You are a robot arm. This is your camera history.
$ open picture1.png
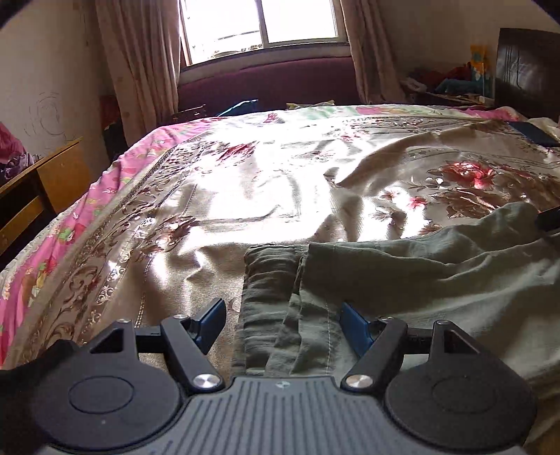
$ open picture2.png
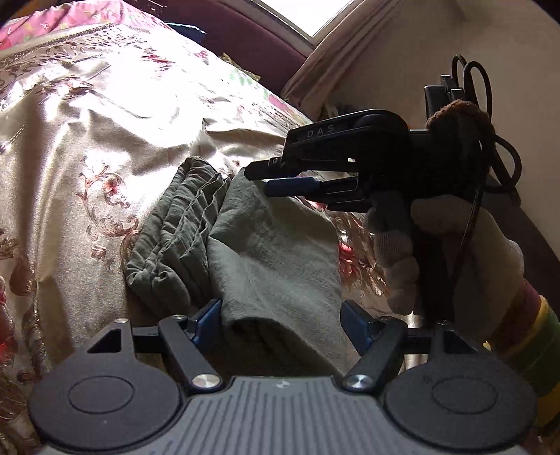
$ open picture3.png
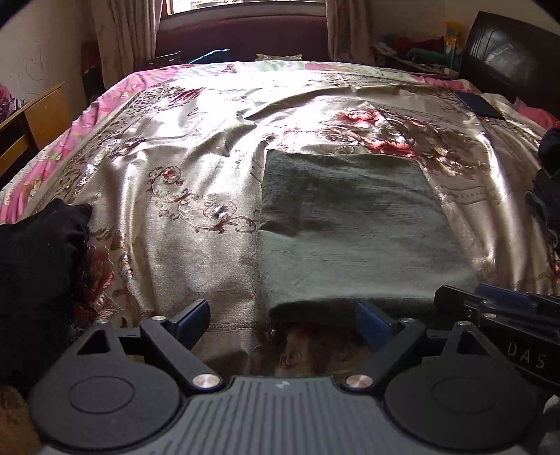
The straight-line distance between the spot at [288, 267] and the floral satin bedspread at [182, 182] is 8.0 in.
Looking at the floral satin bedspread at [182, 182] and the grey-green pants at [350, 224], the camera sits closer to the grey-green pants.
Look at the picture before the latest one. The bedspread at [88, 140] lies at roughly 7.0 in from the camera.
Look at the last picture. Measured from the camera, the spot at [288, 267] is 7.6 in away.
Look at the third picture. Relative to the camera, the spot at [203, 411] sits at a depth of 1.8 in.
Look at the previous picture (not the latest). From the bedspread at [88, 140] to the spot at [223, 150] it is 9.0 in.
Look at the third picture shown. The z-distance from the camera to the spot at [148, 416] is 1.6 in.
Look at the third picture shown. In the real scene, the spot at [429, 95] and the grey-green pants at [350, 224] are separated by 29.9 in, point to point.
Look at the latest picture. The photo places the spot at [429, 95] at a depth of 26.0 in.
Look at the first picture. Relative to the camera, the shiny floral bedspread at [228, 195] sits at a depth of 14.0 in.
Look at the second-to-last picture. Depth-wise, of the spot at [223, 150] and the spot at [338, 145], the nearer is the spot at [338, 145].
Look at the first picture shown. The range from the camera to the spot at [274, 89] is 67.9 in.
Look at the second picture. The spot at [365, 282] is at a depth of 16.5 in.
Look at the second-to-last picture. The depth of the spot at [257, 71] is 66.7 in.
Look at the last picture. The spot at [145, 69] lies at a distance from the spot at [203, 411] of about 86.2 in.
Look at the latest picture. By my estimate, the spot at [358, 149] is 14.7 in from the camera.
